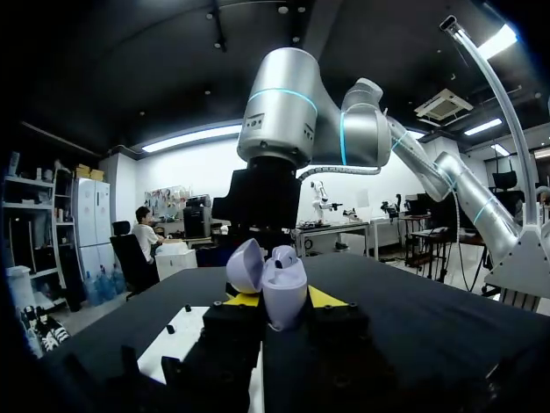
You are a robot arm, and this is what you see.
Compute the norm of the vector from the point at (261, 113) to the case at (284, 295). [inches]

7.4in.

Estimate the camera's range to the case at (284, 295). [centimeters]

8.8cm.

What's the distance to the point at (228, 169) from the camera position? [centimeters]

323.8cm.

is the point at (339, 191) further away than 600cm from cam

No.

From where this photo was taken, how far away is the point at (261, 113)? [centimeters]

19.5cm.

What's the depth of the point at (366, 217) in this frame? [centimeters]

253.1cm.

